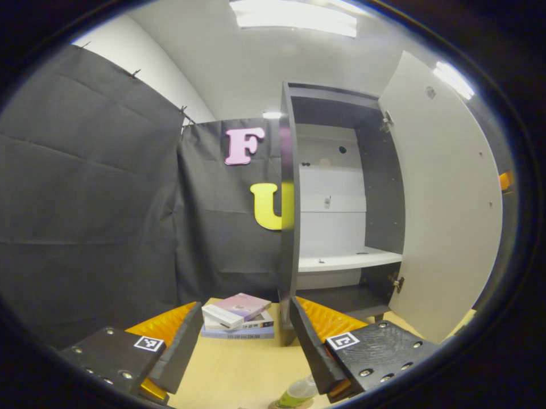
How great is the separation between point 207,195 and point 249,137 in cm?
56.6

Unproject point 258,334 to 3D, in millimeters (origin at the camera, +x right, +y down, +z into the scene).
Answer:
(-24, 505, 473)

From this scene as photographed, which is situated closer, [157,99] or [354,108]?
[354,108]

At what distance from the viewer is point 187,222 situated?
38.98 inches

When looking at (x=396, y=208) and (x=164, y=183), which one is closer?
(x=396, y=208)

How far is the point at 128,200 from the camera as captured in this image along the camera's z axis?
666mm

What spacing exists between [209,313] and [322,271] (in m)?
0.471

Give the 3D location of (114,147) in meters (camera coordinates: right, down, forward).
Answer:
(-0.707, -0.308, 0.557)

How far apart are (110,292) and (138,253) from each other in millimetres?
286

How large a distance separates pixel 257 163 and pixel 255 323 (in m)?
1.021

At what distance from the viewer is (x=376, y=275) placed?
22.84 inches

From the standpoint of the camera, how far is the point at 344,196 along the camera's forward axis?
2.480 feet

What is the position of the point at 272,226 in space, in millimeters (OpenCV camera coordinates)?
(0, 145, 1031)

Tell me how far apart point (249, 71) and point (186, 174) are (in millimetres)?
1935

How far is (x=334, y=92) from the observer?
20.49 inches

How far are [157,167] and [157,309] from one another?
964mm

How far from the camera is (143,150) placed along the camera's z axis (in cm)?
76.7

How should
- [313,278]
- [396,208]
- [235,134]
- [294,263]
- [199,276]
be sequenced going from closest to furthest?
1. [294,263]
2. [396,208]
3. [313,278]
4. [199,276]
5. [235,134]

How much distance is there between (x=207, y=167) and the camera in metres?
1.117

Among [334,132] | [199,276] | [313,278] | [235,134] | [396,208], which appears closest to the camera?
[396,208]

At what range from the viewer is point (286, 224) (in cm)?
57.4

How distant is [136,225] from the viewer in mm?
701

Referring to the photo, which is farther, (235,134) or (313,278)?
(235,134)
